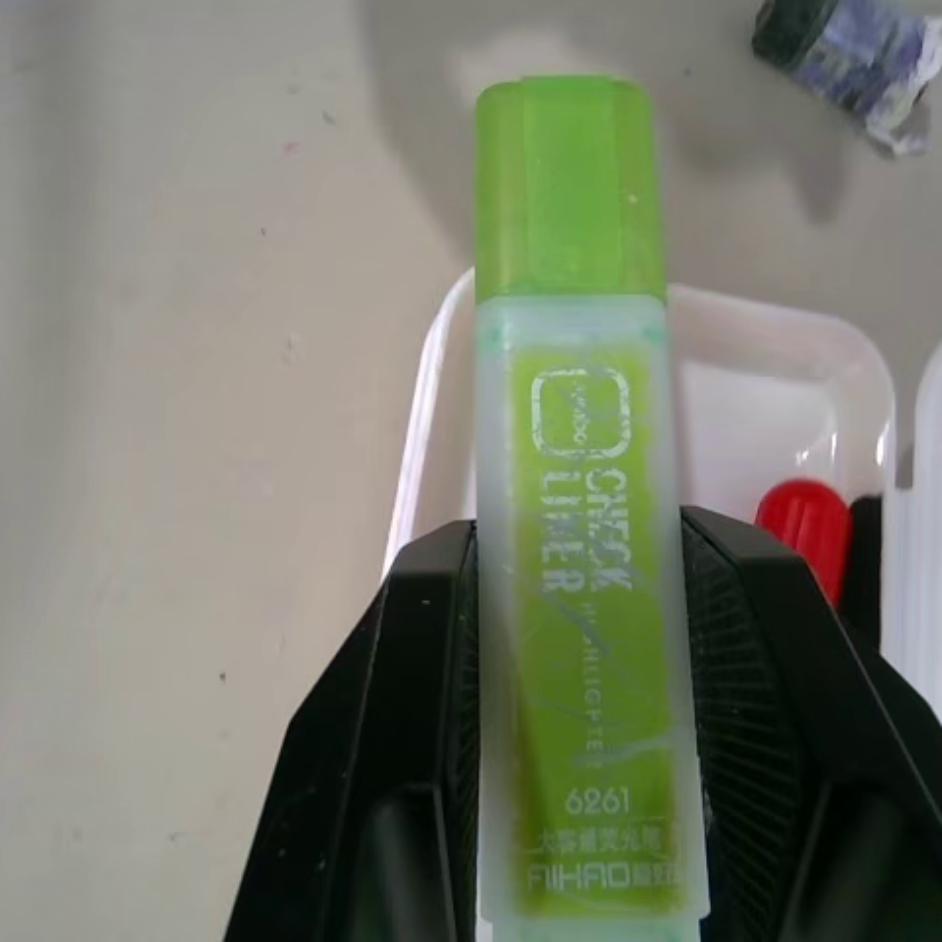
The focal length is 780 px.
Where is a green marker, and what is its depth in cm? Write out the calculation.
Position in the image: (591, 795)
Endpoints: (479, 510), (678, 508)
Apparent size = √((678 - 479)² + (510 - 508)²) = 199 px
Real size ≈ 2.3 cm
Depth = focal length × real size / apparent size = 780 × 2.3 / 199 = 9.0 cm
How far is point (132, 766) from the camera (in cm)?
13.1
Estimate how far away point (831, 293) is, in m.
0.169
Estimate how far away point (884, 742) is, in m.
0.060
